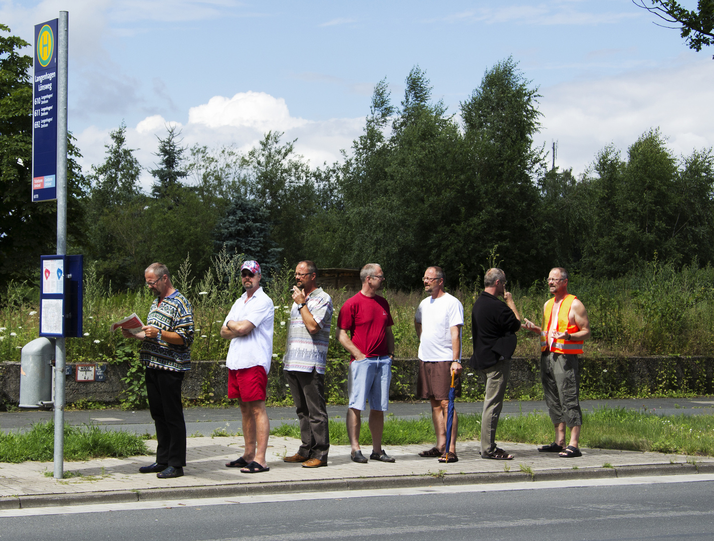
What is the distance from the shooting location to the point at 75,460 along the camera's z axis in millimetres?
15984

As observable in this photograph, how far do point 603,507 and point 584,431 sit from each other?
269 inches

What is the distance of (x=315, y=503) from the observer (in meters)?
13.3

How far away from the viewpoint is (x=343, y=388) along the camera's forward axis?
1109 inches

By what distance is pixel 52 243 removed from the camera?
240 ft

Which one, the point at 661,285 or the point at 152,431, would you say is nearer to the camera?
the point at 152,431

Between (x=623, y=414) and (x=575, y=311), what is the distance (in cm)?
587

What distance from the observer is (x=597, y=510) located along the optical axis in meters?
13.0

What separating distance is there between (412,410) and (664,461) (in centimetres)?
1006

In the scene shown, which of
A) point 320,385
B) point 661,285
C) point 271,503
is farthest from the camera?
point 661,285

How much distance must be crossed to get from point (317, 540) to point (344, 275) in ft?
227

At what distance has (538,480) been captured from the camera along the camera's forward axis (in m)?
15.5

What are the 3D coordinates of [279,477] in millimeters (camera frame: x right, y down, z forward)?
(-722, 1920, 14758)

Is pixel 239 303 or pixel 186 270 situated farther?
pixel 186 270

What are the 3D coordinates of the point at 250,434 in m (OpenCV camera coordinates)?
(-1.03, 1.58, 15.35)

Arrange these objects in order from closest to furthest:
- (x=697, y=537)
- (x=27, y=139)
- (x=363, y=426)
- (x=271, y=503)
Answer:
1. (x=697, y=537)
2. (x=271, y=503)
3. (x=363, y=426)
4. (x=27, y=139)

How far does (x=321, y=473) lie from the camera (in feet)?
49.6

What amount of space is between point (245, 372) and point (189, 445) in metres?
3.84

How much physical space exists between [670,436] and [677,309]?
54.2 ft

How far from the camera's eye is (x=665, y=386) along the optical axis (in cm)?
3347

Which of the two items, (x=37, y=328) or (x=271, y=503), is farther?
(x=37, y=328)

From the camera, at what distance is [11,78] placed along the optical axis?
74.4 metres

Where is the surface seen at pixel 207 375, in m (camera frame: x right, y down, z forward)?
(-2.49, 1.75, 26.45)
